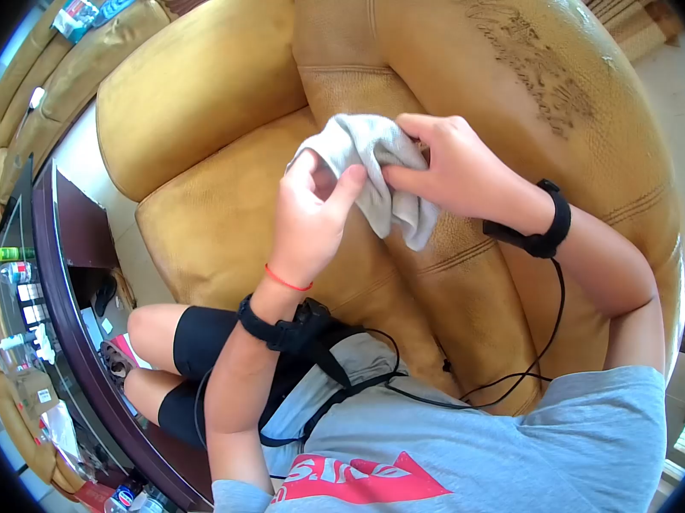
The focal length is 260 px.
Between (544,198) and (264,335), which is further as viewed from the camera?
(264,335)

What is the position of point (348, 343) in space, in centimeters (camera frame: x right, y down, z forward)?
(1.0, 15.3, 44.5)

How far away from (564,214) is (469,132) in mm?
109

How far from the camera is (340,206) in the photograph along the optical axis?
223 millimetres

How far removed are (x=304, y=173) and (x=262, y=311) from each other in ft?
0.432

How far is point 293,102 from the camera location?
56.5cm

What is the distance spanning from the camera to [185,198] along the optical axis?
1.734 ft

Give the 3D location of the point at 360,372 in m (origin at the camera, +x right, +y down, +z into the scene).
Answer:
(0.030, 0.201, 0.424)

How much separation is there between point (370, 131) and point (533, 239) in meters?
0.179

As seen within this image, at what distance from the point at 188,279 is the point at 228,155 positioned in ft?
1.013

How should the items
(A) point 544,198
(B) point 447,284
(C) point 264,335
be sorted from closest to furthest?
(A) point 544,198 < (C) point 264,335 < (B) point 447,284

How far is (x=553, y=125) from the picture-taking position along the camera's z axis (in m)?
0.186

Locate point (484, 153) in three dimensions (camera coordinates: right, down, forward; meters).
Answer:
(0.114, -0.084, 0.178)

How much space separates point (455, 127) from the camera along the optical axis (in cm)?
17.8

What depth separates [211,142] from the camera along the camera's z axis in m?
0.542

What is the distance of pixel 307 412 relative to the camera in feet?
1.247

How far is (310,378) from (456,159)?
14.80 inches

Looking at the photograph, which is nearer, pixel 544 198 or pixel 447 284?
pixel 544 198

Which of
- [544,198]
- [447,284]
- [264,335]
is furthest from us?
[447,284]

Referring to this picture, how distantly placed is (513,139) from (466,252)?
0.229m

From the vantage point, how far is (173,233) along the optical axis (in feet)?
1.729

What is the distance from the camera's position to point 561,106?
0.170 metres
